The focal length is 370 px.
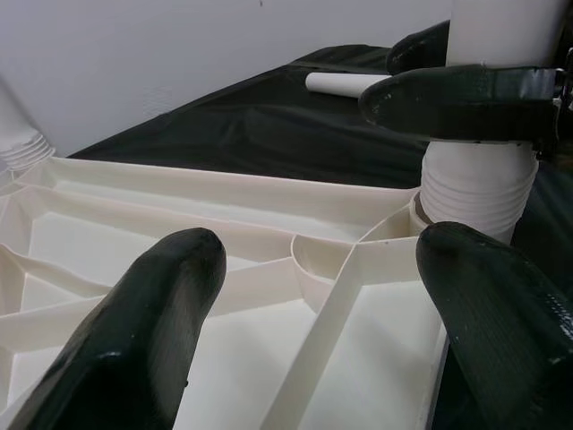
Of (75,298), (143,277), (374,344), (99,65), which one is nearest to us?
(143,277)

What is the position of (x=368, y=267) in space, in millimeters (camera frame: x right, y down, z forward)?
(42, 28, 191)

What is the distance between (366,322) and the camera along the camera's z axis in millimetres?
179

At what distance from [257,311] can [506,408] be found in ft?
0.489

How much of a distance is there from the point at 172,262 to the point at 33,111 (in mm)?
459

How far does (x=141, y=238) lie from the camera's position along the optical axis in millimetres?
284

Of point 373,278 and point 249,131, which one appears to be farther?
point 249,131

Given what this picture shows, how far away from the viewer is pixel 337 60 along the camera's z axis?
0.619 metres

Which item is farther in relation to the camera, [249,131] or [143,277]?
[249,131]

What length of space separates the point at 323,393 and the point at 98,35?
469mm

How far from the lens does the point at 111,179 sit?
357 millimetres

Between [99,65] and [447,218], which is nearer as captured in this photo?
[447,218]

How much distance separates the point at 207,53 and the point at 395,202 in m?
0.414

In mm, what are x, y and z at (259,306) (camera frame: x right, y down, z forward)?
(-16, 52, 204)

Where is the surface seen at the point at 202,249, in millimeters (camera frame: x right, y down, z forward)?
(-20, 9, 88)

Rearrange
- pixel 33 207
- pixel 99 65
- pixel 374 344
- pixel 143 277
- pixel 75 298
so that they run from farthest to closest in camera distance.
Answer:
pixel 99 65, pixel 33 207, pixel 75 298, pixel 374 344, pixel 143 277

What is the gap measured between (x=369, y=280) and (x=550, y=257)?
0.106 m

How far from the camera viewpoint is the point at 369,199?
0.758 ft

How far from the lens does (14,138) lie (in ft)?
1.382

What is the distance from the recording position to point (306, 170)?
332mm

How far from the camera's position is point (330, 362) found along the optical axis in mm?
167

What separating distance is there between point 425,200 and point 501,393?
0.137 meters

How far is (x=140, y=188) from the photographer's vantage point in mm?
339
